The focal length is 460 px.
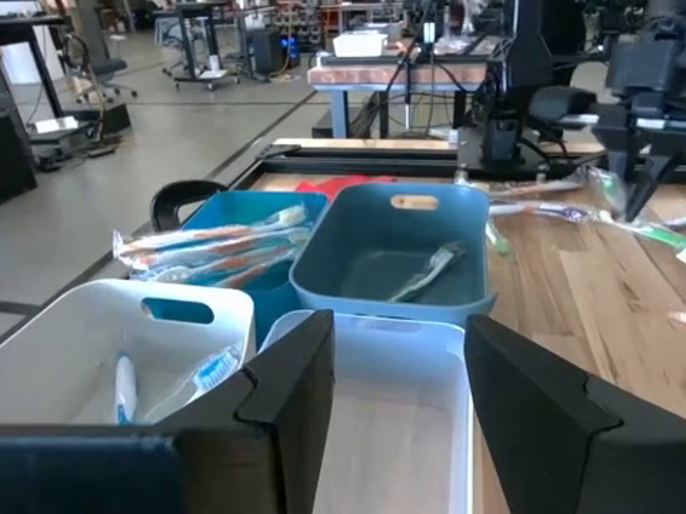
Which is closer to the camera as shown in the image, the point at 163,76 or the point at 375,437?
the point at 375,437

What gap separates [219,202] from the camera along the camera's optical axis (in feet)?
1.657

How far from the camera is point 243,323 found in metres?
0.314

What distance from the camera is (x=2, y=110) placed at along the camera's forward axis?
3.067 m

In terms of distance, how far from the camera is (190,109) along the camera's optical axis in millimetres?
4816

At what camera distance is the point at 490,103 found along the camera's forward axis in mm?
625

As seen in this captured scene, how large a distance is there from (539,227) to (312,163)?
356 millimetres

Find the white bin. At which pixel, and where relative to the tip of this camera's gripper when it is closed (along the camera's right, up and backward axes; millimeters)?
(392,427), offset (19, -93, -195)

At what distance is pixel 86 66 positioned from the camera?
4.327 m

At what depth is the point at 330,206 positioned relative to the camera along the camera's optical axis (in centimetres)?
43.1

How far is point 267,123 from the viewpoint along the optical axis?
13.683 feet

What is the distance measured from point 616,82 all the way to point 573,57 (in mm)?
1446

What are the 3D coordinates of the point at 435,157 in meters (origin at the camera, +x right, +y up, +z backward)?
(0.146, 0.157, -0.728)

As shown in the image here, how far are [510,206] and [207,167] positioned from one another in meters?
3.084

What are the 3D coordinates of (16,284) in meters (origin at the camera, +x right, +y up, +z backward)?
(-1.493, -0.127, -2.155)

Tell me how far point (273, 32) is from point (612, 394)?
593.3 centimetres

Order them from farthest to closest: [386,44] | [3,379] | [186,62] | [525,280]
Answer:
1. [186,62]
2. [386,44]
3. [525,280]
4. [3,379]

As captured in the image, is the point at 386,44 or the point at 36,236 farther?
the point at 36,236
